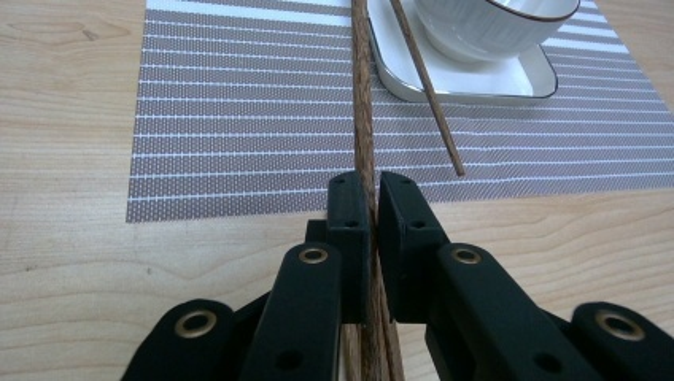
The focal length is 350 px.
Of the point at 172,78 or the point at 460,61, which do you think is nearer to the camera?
the point at 172,78

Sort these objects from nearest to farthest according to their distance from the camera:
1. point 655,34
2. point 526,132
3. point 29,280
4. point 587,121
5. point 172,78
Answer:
point 29,280, point 172,78, point 526,132, point 587,121, point 655,34

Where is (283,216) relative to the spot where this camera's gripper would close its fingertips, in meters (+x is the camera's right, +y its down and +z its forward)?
(-0.038, 0.006, 0.072)

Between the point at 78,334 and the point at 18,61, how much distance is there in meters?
0.16

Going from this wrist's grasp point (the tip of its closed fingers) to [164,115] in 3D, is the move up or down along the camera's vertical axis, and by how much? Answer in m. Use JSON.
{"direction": "up", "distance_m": 0.051}

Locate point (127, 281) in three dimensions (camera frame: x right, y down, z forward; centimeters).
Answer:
(-9.4, 4.1, 15.5)

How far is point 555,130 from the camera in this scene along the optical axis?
0.27m

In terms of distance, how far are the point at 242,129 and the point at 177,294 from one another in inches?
3.82

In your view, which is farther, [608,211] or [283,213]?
[608,211]

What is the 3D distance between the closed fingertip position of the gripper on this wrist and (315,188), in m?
0.09

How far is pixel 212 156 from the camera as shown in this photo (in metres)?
0.19

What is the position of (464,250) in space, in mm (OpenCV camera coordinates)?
(27, 13, 74)

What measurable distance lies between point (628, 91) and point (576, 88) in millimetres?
65

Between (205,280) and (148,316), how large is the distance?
0.03 m

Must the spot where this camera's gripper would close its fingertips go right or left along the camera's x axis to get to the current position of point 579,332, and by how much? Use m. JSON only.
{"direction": "right", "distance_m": 0.031}

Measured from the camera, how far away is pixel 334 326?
5.5 centimetres

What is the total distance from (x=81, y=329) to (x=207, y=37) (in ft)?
0.60

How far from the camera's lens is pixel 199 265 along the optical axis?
0.539 feet

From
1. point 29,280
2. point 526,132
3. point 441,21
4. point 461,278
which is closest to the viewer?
point 461,278

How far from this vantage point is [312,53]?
9.63 inches

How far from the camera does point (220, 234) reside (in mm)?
173

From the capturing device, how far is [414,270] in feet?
0.26

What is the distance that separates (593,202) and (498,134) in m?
0.08

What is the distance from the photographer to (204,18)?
0.772 ft

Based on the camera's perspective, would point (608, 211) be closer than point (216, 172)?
No

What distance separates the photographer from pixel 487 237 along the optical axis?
0.691ft

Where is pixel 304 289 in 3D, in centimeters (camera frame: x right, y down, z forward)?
(-0.6, 1.8, 6.3)
